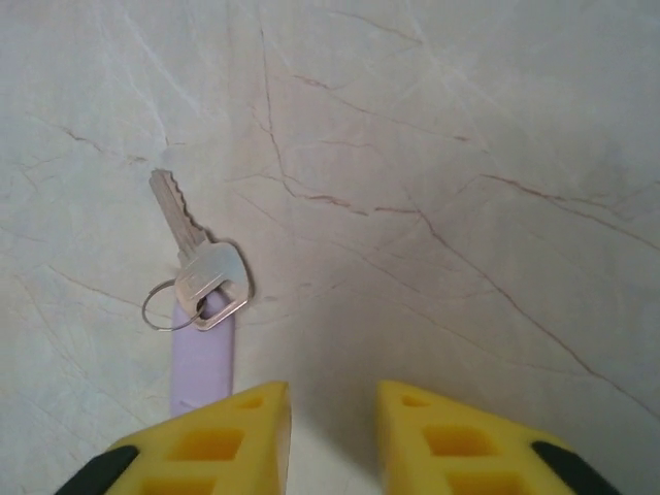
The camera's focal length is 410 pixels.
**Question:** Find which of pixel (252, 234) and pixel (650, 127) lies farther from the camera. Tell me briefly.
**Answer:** For pixel (252, 234) versus pixel (650, 127), the deeper object is pixel (252, 234).

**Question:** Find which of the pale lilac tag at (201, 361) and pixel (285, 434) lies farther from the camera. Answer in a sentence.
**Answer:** For the pale lilac tag at (201, 361) versus pixel (285, 434), the deeper object is the pale lilac tag at (201, 361).

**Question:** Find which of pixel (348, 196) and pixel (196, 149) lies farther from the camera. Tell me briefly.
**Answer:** For pixel (348, 196) versus pixel (196, 149), the deeper object is pixel (196, 149).

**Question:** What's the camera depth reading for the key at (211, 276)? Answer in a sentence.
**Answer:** Measured from the camera, the key at (211, 276) is 0.117 meters away.

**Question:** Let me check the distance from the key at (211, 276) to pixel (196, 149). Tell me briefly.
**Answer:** The key at (211, 276) and pixel (196, 149) are 0.038 meters apart.

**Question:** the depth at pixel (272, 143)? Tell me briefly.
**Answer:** Measured from the camera, pixel (272, 143) is 0.106 meters away.

